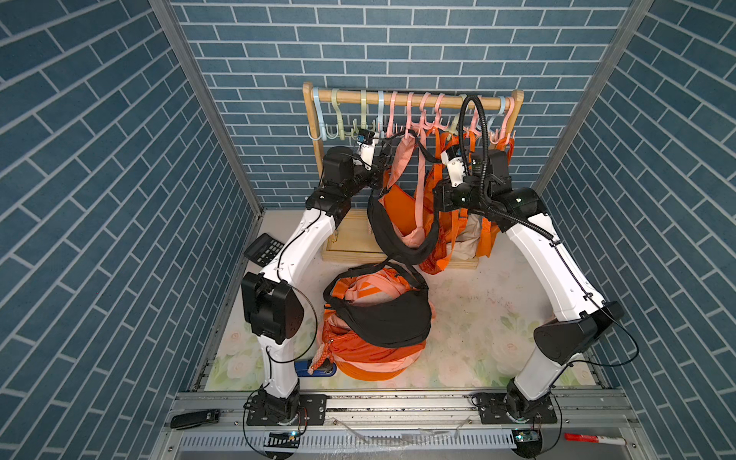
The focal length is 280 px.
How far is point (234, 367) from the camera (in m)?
0.826
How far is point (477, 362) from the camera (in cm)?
83.7
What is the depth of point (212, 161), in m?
0.945
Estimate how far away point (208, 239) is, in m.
0.919
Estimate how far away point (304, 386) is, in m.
0.793
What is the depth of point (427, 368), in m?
0.827
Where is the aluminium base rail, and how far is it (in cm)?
(592, 427), 77.3 cm
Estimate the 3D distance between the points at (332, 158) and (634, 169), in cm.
78.4
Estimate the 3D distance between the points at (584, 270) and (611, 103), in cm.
51.3
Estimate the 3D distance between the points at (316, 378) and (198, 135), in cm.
81.7
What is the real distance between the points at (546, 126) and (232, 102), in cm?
104.8
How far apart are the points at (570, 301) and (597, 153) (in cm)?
67.2
